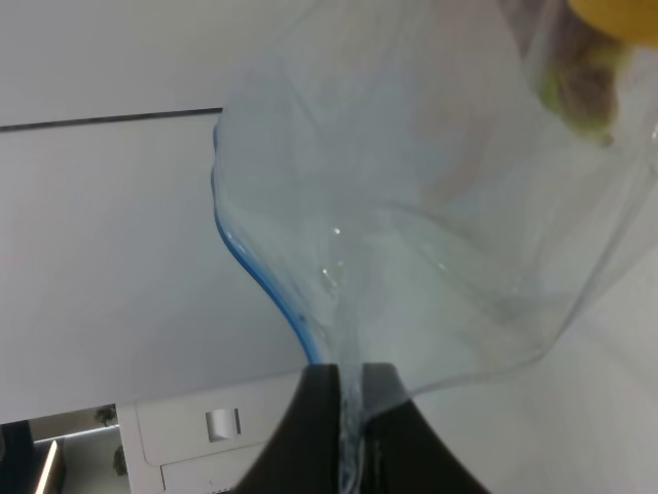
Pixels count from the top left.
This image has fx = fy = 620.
Query: Depth to the surface at column 298, row 437, please. In cm, please. Digits only.
Result: 8.9
Query: Depth to the surface at column 2, row 305, please. In cm, please. Digits only.
Result: 49.6
Query: Depth to the surface at column 333, row 424, please. In cm, please. Digits only.
Result: 9.3
